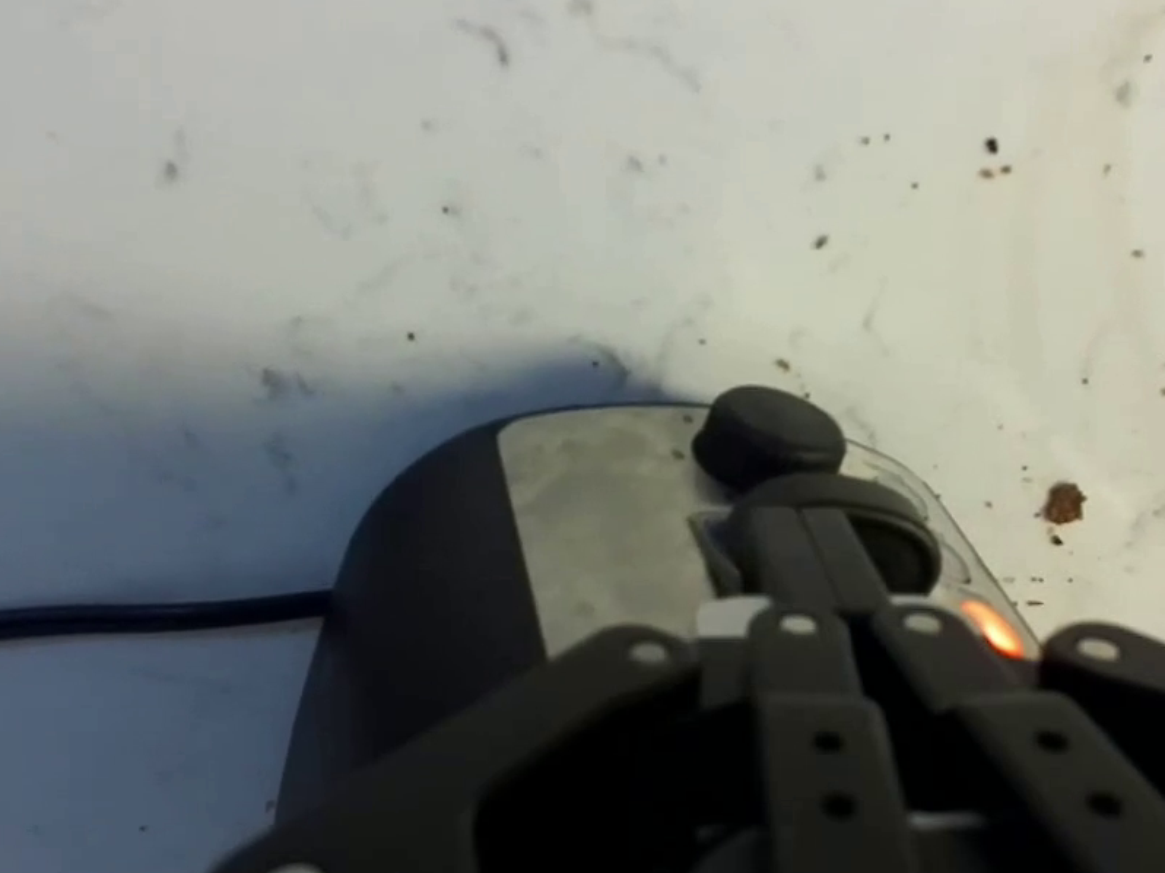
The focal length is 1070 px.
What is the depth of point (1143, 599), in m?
0.31
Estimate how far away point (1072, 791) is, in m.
0.09
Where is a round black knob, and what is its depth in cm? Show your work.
Pixel: (767, 437)
Opposite edges: (692, 451), (833, 418)
Span in the image = √((833 - 692)² + (451 - 418)²) = 145 px
Physical span ≈ 2.9 cm
Distance = focal length × physical span / span in the image = 1070 × 2.9 / 145 = 21.4 cm
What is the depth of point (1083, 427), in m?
0.27
